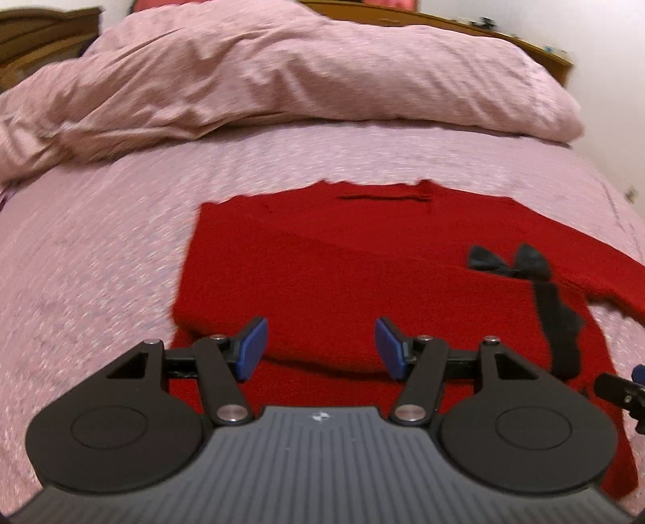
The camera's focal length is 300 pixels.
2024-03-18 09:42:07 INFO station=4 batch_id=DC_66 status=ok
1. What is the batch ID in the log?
The batch ID is DC_66.
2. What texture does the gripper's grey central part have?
Fine parallel ridges
3. Taking 29 cm as the threshold, is pixel <266, 364> beyond it from the camera? Yes or no?
No.
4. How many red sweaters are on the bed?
There is one red sweater on the bed.
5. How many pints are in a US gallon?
Eight pints
6. What distance separates the black bow at pixel <533, 263> from the camera?
28.5 cm.
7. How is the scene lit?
Fairly bright and soft
8. How far would I have to move to get from the black bow at pixel <533, 263> to the red knit sweater at pixel <363, 262> in a straight line?
That's roughly 20.5 cm.
